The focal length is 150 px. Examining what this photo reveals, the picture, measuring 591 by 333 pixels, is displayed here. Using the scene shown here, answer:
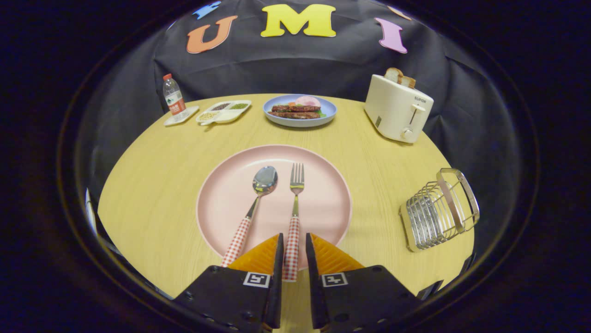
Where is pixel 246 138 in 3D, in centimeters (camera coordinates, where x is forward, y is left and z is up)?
(31.0, 11.8, 8.1)

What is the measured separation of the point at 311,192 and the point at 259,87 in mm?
644

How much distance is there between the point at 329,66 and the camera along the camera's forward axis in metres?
0.497

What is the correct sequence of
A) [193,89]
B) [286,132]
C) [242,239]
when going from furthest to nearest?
[193,89], [286,132], [242,239]

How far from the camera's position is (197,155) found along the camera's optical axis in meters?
0.262

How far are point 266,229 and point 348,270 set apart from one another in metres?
0.124

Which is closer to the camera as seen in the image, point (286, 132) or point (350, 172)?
point (350, 172)

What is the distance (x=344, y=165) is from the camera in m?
0.260

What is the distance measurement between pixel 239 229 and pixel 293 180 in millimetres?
114

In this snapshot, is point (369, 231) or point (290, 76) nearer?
point (369, 231)

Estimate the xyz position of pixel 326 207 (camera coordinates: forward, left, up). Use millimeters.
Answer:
(191, -35, -58)

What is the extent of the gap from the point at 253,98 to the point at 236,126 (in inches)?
9.23

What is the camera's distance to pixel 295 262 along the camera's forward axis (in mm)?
111

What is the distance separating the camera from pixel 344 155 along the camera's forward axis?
0.924ft

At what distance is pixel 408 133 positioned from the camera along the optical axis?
28.7cm

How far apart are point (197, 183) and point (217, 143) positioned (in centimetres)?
12.7

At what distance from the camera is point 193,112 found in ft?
1.301

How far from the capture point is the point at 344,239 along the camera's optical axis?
161mm

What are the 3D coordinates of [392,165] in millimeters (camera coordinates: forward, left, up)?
(267, -193, 10)

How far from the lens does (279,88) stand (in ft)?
1.935

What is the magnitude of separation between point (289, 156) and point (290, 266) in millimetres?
190

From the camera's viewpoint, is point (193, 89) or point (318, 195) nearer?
point (318, 195)

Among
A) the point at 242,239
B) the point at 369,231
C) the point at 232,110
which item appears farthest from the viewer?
the point at 232,110
